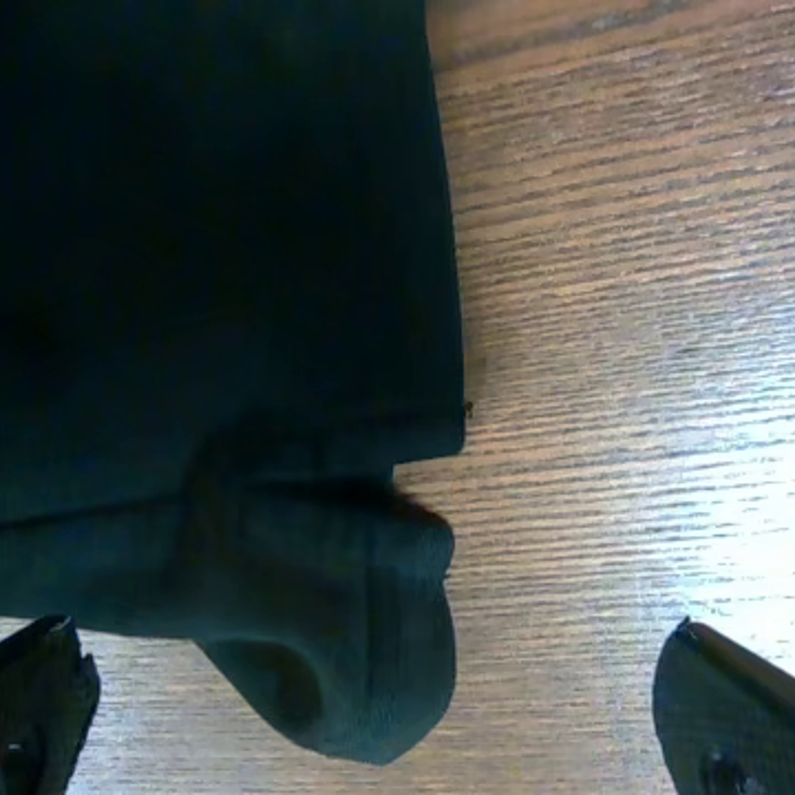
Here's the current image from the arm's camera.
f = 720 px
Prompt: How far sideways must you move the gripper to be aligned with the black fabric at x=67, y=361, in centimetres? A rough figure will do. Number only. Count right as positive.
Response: -6

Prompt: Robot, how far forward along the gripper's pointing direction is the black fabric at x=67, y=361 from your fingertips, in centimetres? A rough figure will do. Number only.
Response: 6

